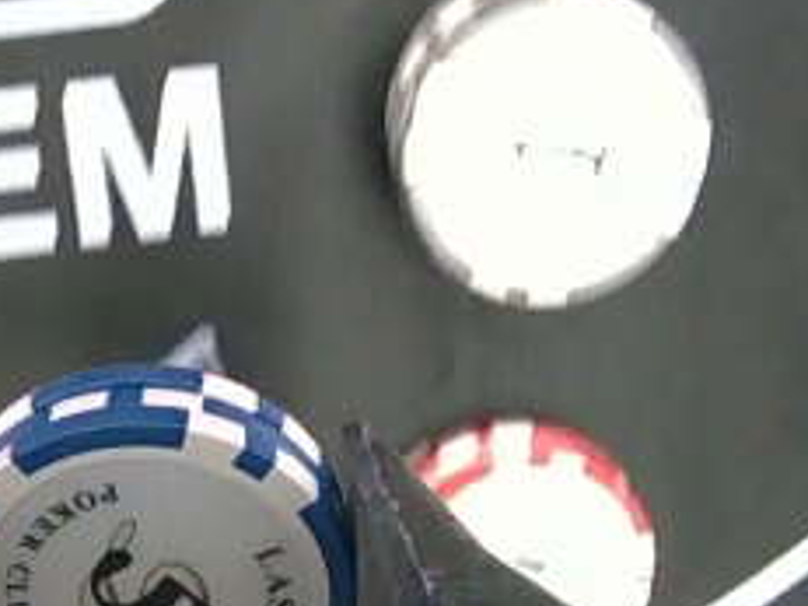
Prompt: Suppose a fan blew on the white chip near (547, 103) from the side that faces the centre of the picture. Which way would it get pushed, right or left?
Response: Right

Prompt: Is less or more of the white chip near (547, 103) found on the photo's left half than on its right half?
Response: Less

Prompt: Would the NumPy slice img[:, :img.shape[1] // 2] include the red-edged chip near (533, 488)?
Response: No

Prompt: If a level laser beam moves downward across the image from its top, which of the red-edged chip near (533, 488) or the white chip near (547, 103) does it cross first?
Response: The white chip

